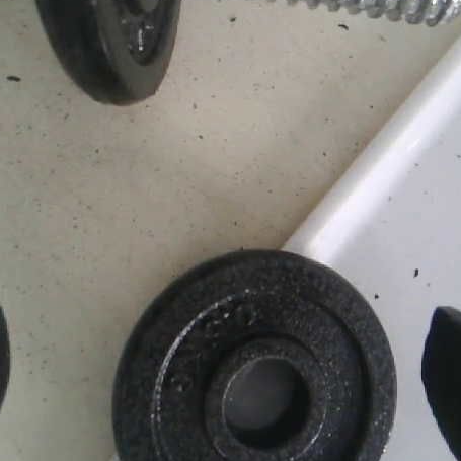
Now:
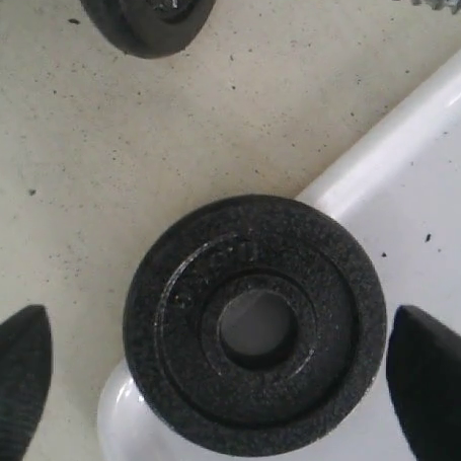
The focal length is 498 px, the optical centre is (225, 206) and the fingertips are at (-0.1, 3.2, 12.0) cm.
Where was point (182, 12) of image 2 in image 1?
[147, 56]
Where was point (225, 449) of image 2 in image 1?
out of view
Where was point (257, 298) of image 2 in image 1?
[258, 365]
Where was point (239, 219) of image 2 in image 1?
[234, 281]
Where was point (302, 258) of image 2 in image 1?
[302, 314]
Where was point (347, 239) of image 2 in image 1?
[346, 288]
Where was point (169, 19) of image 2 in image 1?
[139, 61]
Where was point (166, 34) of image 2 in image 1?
[140, 77]
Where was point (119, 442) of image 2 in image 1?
out of view
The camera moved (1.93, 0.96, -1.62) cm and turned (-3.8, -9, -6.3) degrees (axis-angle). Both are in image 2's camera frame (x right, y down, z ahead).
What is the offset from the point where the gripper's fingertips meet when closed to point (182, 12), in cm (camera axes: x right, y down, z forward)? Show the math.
In image 1: (147, 56)
Lens distortion: small
Corrected for the turn = (147, 56) rotated by (3.8, 9, 6.3) degrees = (244, 17)
Disparity in x = 244 - 182 = 62 px
Pixels from centre = 244 - 225 = 19 px
Depth = (focal length * move right - pixels from centre * move ahead) / disparity = (498 * 1.93 - 19 * (-1.62)) / 62 = (961.14 - (-30.78)) / 62 = 991.92 / 62 = 16.0 cm
Right of the camera = (x - centre x) * depth / focal length = (182 - 225) * 16.0 / 498 = -1.4 cm
Down from the camera = (y - centre y) * depth / focal length = (12 - 206) * 16.0 / 498 = -6.2 cm
From the fingertips = (right, down, depth) - fingertips = (-1.4, -6.2, 16.0) - (-0.1, 3.2, 12.0) = (-1.3, -9.4, 4.0) cm
Between the fingers? no
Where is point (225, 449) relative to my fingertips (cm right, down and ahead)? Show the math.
In image 1: out of view, so can't triangulate
Depth ≈ 17.0 cm
Right of the camera = (x - centre x) * depth / focal length = (225 - 225) * 17.0 / 498 = 0.0 cm
Down from the camera = (y - centre y) * depth / focal length = (449 - 206) * 17.0 / 498 = 8.3 cm
From the fingertips = (right, down, depth) - fingertips = (0.0, 8.3, 17.0) - (-0.1, 3.2, 12.0) = (0.1, 5.1, 5.0) cm
Between the fingers? no
